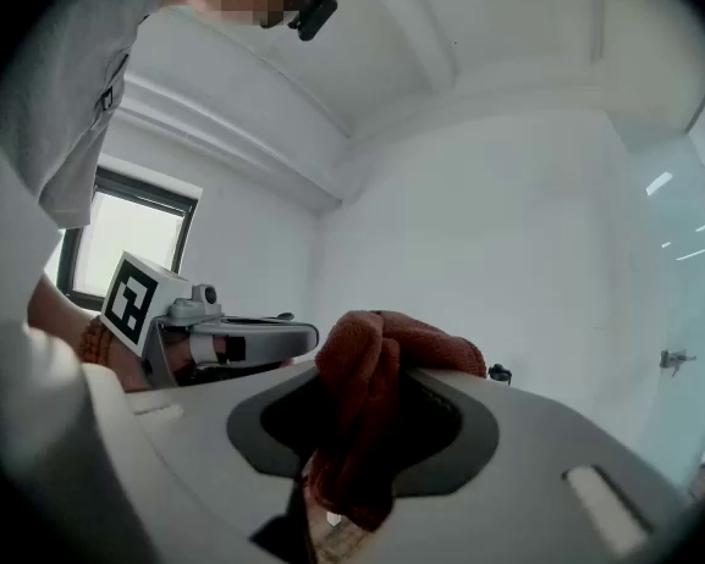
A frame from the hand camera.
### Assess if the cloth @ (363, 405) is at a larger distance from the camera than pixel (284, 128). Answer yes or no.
no

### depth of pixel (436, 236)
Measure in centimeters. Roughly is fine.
approx. 105 cm

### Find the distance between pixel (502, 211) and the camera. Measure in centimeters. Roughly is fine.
approx. 81 cm

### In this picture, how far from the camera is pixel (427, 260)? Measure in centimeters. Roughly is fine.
approx. 108 cm

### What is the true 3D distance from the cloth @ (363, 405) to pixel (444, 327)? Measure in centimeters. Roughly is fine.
approx. 103 cm

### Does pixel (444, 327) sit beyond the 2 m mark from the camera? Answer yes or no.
no

